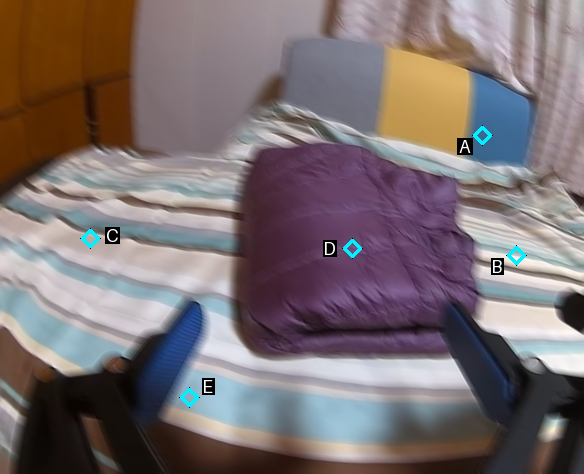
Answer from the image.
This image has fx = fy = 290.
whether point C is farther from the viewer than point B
no
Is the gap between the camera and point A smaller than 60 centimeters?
no
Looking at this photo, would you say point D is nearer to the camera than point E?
no
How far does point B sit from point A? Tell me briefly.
Estimated: 81.9 centimeters.
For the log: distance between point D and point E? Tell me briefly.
About 19.7 centimeters, straight-line.
